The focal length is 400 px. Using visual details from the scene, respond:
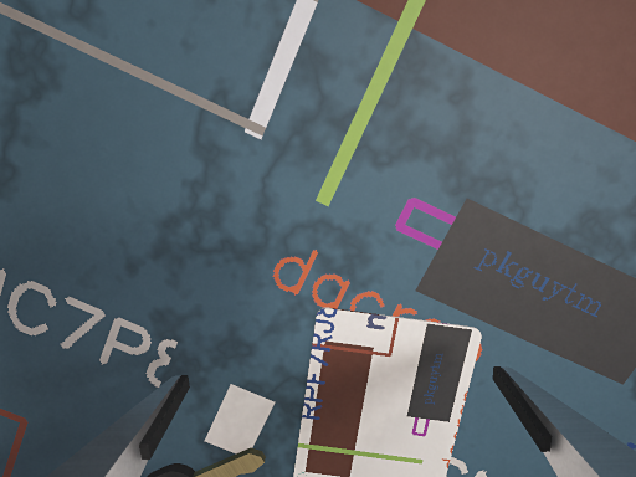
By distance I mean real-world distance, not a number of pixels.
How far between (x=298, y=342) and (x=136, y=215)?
0.216 feet

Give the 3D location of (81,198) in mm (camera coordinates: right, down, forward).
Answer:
(-73, -12, 124)

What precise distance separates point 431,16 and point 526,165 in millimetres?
50

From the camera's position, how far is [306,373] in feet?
0.45

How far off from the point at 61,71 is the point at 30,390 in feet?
0.35

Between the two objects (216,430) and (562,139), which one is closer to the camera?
(562,139)

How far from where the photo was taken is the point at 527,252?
125mm

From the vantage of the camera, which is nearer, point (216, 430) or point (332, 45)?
point (332, 45)

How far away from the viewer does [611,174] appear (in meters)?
0.12

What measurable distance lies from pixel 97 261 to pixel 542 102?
0.467ft

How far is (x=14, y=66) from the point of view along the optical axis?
0.12 metres

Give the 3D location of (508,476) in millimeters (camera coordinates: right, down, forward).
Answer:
(68, 85, 145)

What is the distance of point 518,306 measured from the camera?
12.9 centimetres

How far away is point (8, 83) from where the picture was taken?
0.12m

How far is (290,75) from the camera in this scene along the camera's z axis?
0.375ft

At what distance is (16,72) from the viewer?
11.6cm

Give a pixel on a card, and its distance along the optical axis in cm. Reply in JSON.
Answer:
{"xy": [383, 395], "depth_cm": 13.7}
